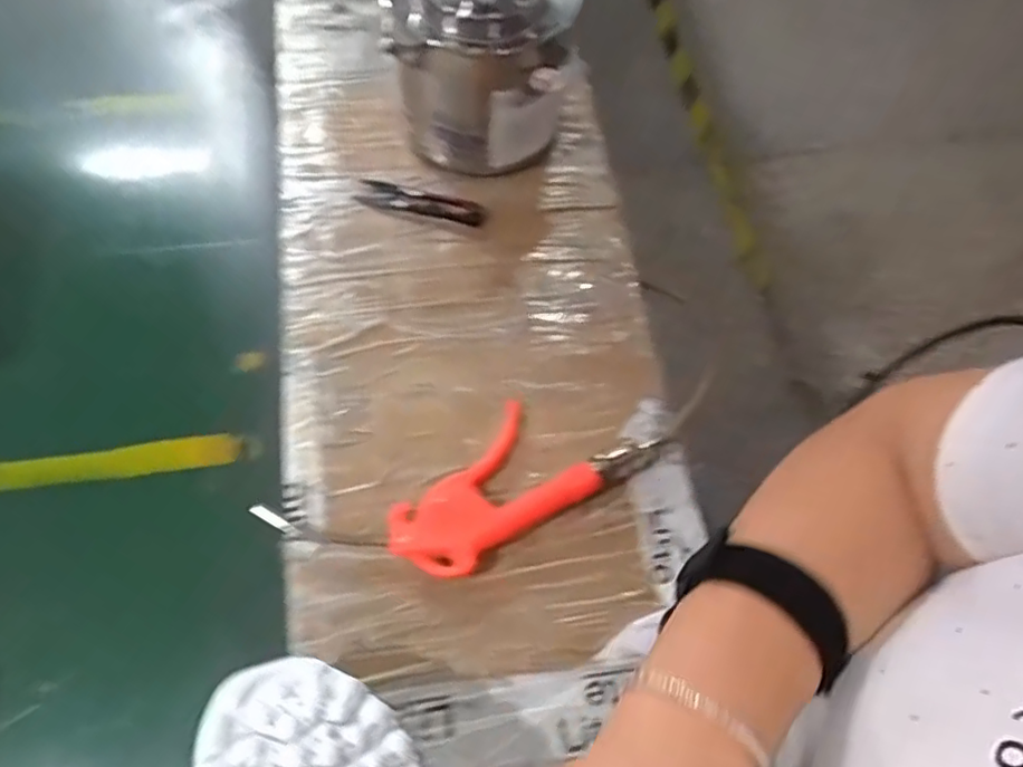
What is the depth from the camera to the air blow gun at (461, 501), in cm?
43.1
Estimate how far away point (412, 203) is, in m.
0.530
